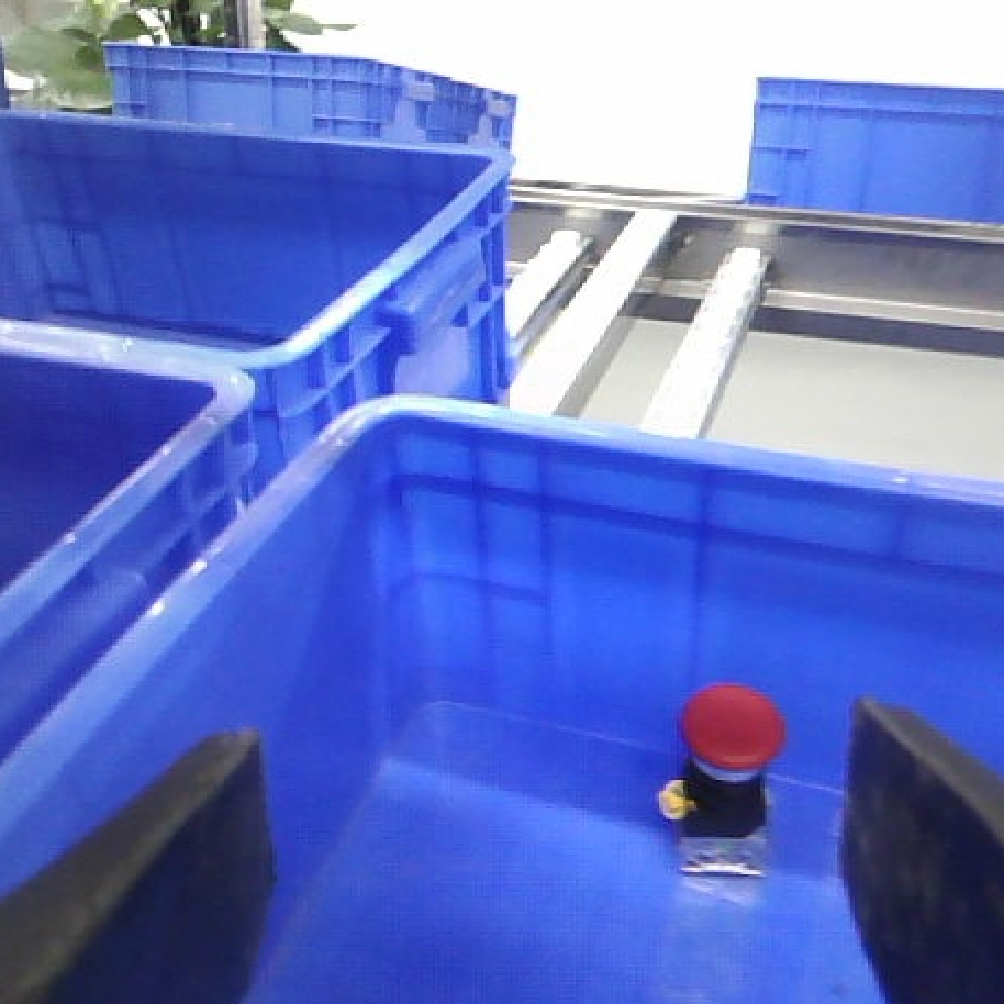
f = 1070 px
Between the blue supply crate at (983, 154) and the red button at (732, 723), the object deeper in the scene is the blue supply crate.
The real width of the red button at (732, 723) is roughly 3.7 cm.
